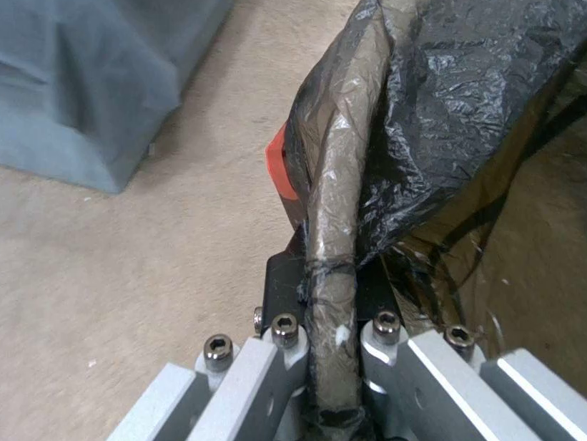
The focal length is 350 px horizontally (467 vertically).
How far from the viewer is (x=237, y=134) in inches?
27.83

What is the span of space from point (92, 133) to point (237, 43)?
460mm

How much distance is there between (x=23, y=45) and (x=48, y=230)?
0.27m

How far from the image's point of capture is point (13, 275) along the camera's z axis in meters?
0.56

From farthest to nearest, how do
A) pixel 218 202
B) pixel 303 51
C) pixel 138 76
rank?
pixel 303 51, pixel 218 202, pixel 138 76

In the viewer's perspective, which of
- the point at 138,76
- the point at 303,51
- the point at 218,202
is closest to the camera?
the point at 138,76

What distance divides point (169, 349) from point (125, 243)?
0.18 m

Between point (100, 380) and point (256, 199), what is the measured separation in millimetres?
316

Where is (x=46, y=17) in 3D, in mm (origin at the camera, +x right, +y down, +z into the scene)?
(-290, -179, 401)

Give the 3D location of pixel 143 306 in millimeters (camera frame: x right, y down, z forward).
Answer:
(-228, 97, 528)

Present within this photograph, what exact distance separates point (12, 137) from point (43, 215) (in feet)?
0.36

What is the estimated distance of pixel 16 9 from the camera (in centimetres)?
39.9

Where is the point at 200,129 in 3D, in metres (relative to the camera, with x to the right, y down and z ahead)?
(-0.192, -0.141, 0.718)

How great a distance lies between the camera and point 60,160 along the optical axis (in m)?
0.61

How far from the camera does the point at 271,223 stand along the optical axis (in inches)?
23.43

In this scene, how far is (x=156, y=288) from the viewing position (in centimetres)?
54.3

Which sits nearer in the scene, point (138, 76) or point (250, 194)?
point (138, 76)

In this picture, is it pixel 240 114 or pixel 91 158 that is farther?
pixel 240 114

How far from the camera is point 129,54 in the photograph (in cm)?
47.3

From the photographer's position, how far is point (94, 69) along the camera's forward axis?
452 millimetres

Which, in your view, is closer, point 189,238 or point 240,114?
point 189,238

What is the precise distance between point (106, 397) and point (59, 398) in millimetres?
66

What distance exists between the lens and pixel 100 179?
0.62 m
